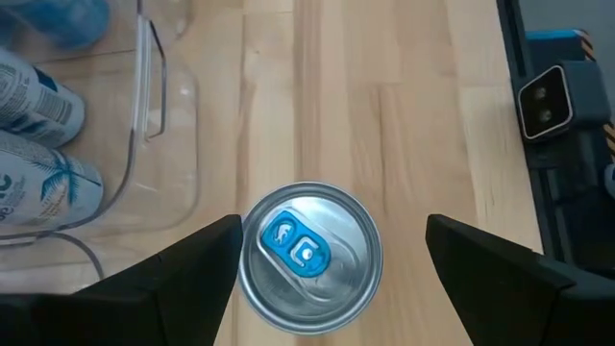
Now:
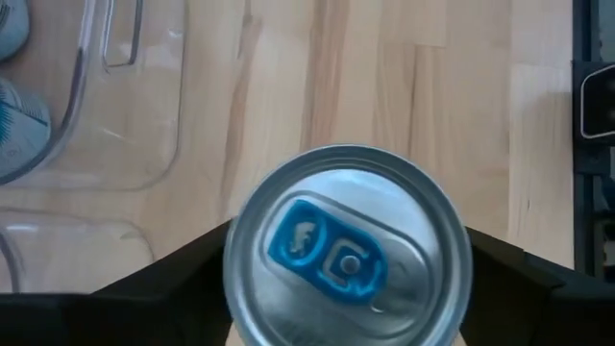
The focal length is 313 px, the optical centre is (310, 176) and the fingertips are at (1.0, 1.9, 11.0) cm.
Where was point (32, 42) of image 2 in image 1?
[86, 126]
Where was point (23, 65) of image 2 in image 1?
[81, 144]
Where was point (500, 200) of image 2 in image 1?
[466, 198]
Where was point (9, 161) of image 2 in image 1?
[76, 215]
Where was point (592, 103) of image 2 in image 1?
[527, 109]
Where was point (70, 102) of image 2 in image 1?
[127, 169]
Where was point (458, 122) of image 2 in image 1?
[421, 140]
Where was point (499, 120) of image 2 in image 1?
[455, 134]
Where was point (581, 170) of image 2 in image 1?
[534, 166]
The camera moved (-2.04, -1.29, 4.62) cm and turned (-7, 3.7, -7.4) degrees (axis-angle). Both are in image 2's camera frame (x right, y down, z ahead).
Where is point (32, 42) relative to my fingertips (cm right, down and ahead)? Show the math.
In image 1: (86, 126)
Lens distortion: small
Without the rotation = (86, 126) rotated by (7, -3.7, 7.4) degrees = (57, 49)
Disparity in x = 57 − 32 = 25 px
Pixels from centre = 57 − 310 = -253 px
Depth = (focal length × move right − pixels from centre × move ahead) ÷ disparity = (313 × (-2.04) − (-253) × 4.62) ÷ 25 = (-638.52 − (-1168.86)) ÷ 25 = 530.34 ÷ 25 = 21.2 cm
Right of the camera ≈ -19.1 cm
Down from the camera ≈ -9.2 cm
From the fingertips = (right, down, depth) − fingertips = (-19.1, -9.2, 21.2) − (1.0, 1.9, 11.0) = (-20.1, -11.1, 10.2) cm
Would the fingertips close on that exact spot? no
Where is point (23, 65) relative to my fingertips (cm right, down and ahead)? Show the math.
In image 1: (81, 144)
Lens distortion: small
Without the rotation = (81, 144) rotated by (7, -3.7, 7.4) degrees = (51, 69)
Disparity in x = 51 − 23 = 28 px
Pixels from centre = 51 − 310 = -259 px
Depth = (focal length × move right − pixels from centre × move ahead) ÷ disparity = (313 × (-2.04) − (-259) × 4.62) ÷ 28 = (-638.52 − (-1196.58)) ÷ 28 = 558.06 ÷ 28 = 19.9 cm
Right of the camera ≈ -18.5 cm
Down from the camera ≈ -7.2 cm
From the fingertips = (right, down, depth) − fingertips = (-18.5, -7.2, 19.9) − (1.0, 1.9, 11.0) = (-19.5, -9.1, 8.9) cm
Would the fingertips close on that exact spot? no
